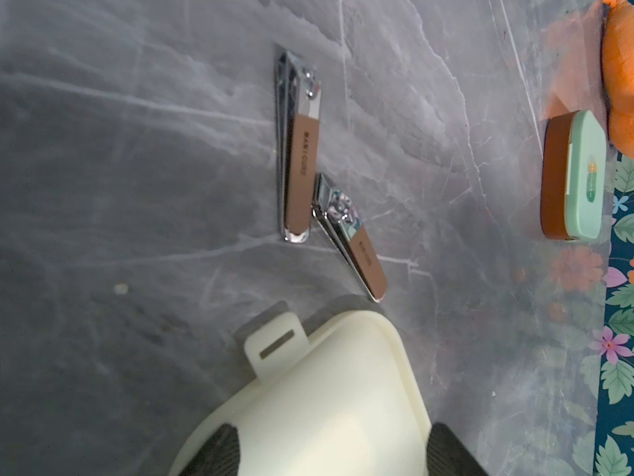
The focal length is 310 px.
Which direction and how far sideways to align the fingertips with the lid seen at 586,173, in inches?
About 9.1 in right, I think.
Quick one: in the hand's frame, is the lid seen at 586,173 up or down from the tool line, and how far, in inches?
Move 1.2 in up.
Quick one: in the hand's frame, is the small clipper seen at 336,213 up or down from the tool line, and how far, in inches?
Move 2.0 in up.
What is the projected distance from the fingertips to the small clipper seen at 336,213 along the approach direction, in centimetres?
Roughly 5.5 cm.
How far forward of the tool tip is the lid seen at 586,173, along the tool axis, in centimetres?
Approximately 22.8 cm.
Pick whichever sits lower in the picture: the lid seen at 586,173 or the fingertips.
In the picture, the fingertips appear lower than the lid seen at 586,173.
